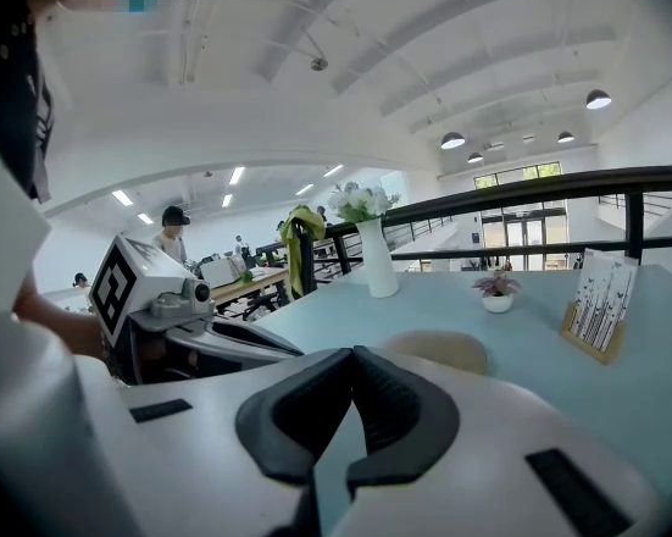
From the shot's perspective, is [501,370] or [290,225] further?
[290,225]

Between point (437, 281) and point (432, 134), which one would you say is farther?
point (432, 134)

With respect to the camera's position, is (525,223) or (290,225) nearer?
(290,225)

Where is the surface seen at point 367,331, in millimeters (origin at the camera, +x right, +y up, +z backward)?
(70, -144, -406)

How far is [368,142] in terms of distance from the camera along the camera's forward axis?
351.6cm

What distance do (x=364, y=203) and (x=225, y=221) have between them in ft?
18.798

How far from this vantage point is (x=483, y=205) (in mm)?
497

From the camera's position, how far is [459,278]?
1.646 feet

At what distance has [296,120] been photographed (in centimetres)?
269.0

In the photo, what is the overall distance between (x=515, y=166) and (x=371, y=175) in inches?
179.22

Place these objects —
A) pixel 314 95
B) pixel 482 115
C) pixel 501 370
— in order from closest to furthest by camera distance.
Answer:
pixel 501 370
pixel 314 95
pixel 482 115

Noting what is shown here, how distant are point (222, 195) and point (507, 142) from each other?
27.673 ft

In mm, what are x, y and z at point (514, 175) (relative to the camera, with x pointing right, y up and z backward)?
(5345, 2778, -3667)

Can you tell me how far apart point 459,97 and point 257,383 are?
5.355 metres

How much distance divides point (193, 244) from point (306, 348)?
589.6 centimetres

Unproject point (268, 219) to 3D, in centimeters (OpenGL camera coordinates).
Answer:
(-204.6, 146.8, -533.9)

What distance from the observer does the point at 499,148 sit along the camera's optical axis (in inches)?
137.31

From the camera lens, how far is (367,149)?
3.546 m

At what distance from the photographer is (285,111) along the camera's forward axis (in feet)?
8.373

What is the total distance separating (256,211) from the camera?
17.059 ft

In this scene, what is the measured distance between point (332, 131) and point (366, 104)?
115.5 cm

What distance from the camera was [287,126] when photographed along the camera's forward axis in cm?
264.6

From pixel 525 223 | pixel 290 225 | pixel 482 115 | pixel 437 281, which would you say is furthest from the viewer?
pixel 525 223
